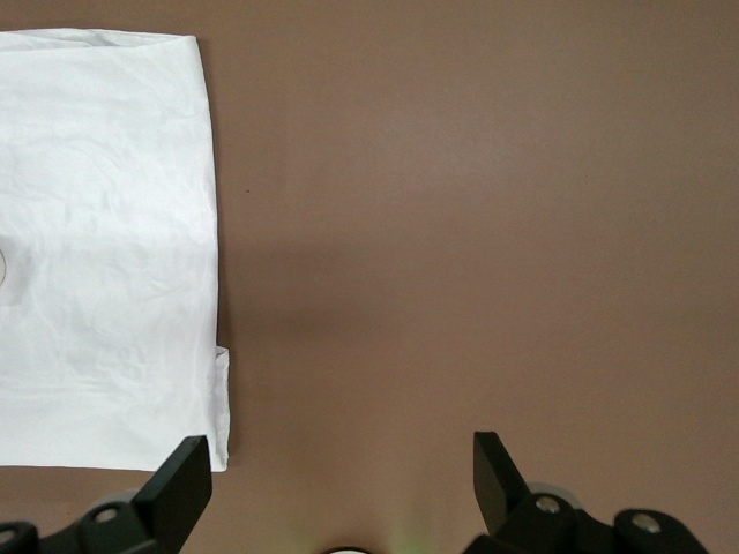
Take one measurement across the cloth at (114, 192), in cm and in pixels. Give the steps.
Real span ≈ 59.2 cm
Edge pixels: (114, 31), (114, 468)
Apparent span = 468 - 31 = 437 px
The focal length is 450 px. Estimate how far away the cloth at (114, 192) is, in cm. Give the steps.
Distance = focal length · real span / apparent span = 450 · 59.2 / 437 = 61.0 cm
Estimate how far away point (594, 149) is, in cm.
57.8
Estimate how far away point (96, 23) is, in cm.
55.6
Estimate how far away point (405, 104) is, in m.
0.57
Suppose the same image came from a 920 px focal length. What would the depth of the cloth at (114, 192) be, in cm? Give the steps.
Distance = focal length · real span / apparent span = 920 · 59.2 / 437 = 124.6 cm
